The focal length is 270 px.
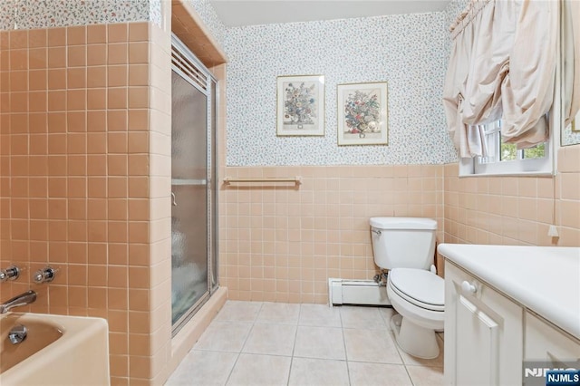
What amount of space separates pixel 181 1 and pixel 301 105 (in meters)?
1.07

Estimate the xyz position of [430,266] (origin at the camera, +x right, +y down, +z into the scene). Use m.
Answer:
(1.04, 0.55, 1.97)

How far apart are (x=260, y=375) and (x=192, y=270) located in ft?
2.73

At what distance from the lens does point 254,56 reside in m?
2.25

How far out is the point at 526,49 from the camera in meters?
1.16

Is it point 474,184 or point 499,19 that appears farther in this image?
point 474,184

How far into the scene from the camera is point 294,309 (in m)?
2.13

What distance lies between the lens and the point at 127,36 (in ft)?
4.09

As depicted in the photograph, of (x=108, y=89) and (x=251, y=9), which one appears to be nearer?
(x=108, y=89)

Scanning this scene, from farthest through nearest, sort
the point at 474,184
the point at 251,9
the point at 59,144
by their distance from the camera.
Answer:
the point at 251,9 → the point at 474,184 → the point at 59,144

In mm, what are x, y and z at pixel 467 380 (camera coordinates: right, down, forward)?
(539, 569, 808)

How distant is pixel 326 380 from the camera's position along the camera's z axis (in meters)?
1.36

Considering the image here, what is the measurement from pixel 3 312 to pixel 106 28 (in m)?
1.37

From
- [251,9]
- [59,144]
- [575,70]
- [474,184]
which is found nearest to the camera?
[575,70]

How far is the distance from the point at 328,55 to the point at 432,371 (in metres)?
2.27

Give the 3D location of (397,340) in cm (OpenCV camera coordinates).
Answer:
(68, 93, 168)

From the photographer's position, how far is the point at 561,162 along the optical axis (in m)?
1.09

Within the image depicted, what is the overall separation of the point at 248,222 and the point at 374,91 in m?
1.50

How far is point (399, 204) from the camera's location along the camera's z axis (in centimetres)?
215

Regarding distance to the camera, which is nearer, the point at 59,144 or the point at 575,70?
the point at 575,70

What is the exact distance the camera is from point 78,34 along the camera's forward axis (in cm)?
128

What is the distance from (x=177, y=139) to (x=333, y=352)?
5.29 ft

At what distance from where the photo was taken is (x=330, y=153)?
2.21 meters
